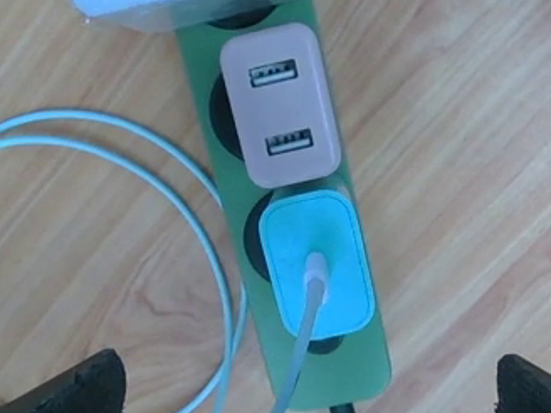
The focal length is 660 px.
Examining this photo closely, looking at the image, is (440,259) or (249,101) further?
(440,259)

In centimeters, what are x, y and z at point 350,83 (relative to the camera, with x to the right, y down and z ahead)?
(2.8, -4.5, 24.6)

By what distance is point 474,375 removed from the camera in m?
0.263

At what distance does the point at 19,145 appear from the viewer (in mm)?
259

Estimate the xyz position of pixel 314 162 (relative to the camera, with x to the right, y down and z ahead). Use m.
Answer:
(0.011, -0.012, 0.177)

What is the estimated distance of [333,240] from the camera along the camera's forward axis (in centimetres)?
18.2

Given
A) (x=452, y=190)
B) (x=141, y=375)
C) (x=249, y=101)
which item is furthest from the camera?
(x=141, y=375)

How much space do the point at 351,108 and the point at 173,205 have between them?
78 millimetres

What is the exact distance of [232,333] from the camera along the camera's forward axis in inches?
10.48

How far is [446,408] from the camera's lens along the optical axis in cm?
26.7

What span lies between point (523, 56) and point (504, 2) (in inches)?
0.78

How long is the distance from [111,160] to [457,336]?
0.154 meters

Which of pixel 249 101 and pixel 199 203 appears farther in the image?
pixel 199 203

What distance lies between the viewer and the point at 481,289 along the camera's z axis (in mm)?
256

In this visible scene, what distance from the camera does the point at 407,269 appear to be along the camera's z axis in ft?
0.843

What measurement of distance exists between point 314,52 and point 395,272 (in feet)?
0.375

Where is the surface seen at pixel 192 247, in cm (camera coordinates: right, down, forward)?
(-3.3, 1.7, 26.2)

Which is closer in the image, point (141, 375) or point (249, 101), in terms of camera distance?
point (249, 101)

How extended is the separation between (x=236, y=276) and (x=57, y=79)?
99 mm

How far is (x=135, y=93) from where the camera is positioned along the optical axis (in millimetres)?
252

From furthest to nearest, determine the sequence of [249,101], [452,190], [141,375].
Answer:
[141,375], [452,190], [249,101]

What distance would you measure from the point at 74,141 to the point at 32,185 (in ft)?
0.087

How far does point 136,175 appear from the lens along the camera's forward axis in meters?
0.258
